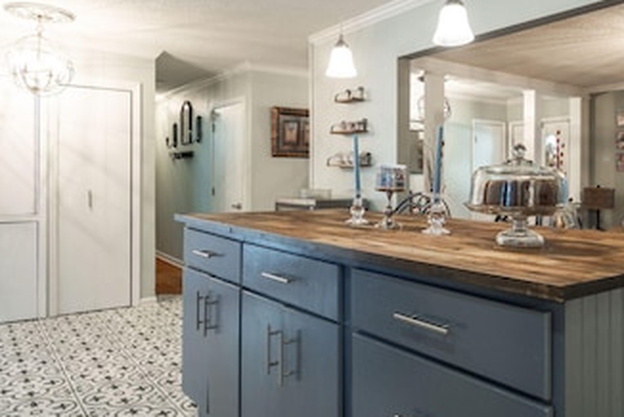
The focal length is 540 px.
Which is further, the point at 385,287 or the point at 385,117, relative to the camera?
the point at 385,117

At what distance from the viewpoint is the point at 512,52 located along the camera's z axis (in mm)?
4818

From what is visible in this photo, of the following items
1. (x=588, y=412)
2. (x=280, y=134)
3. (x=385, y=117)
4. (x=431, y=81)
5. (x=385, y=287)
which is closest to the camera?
(x=588, y=412)

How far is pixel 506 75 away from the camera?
5.81 meters

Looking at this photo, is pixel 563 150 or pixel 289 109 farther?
pixel 563 150

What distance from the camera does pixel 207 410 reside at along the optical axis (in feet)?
7.62

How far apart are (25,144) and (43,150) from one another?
0.13 metres

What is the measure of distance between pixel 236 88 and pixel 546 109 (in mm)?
4652

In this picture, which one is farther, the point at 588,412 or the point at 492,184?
the point at 492,184

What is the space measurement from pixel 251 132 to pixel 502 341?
496cm

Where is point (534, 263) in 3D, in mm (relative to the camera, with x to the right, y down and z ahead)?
(496, 118, 1178)

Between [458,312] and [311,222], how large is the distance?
1.14 meters

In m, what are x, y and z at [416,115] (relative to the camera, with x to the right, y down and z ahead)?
(1.24, -1.10, 6.21)

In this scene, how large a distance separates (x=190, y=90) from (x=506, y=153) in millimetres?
4844

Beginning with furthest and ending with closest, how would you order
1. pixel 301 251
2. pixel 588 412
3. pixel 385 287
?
pixel 301 251 > pixel 385 287 > pixel 588 412

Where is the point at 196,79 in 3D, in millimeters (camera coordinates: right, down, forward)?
(-1415, -1628, 6801)

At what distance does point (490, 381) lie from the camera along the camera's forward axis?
1.10 meters

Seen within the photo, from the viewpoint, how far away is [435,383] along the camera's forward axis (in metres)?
1.22

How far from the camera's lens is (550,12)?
8.55 ft

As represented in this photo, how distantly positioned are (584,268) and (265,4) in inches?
123

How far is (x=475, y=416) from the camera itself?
1130 millimetres

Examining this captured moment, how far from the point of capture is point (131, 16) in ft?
13.1

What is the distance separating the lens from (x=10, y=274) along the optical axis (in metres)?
4.61
